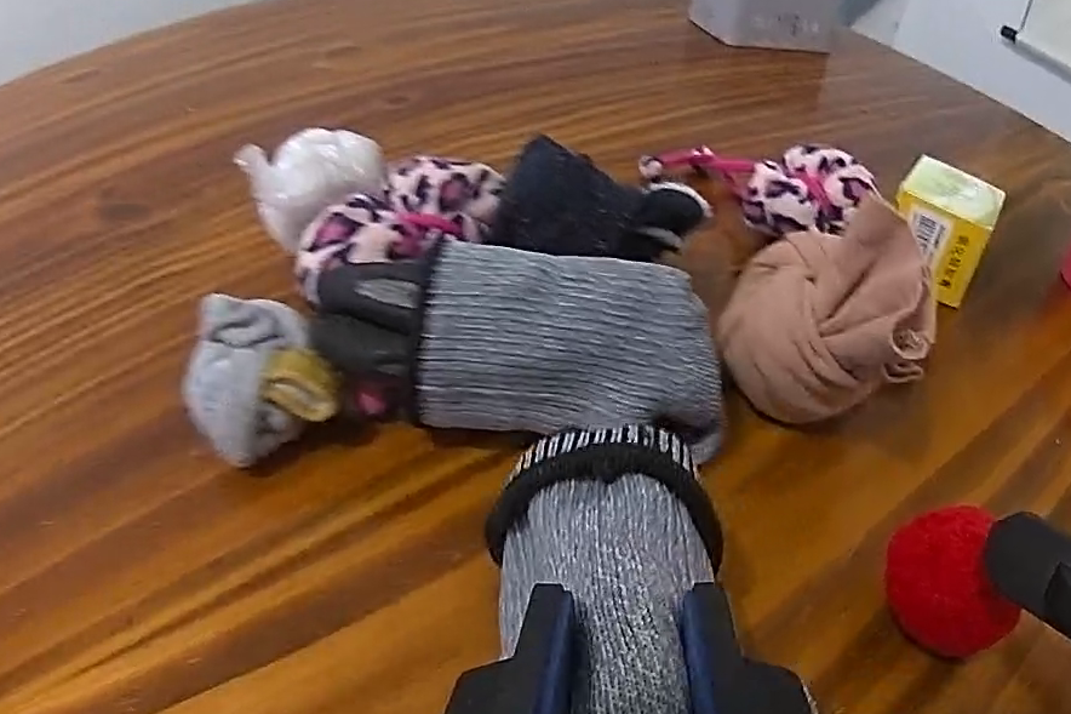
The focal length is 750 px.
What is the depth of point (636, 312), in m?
0.202
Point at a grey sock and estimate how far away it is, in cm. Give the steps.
Pixel: (526, 340)
Edges: (423, 328), (717, 367)
Size in the image = sqrt((717 - 423)^2 + (367 - 328)^2) = 297 px
Actual size ≈ 8.1 cm
Depth = focal length * actual size / size in the image = 750 * 8.1 / 297 = 20.5 cm
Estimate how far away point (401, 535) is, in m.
0.196
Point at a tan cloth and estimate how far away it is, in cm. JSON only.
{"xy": [829, 318], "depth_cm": 21.0}
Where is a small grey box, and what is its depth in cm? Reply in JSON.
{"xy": [748, 5], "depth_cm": 51.9}
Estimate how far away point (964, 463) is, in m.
0.243
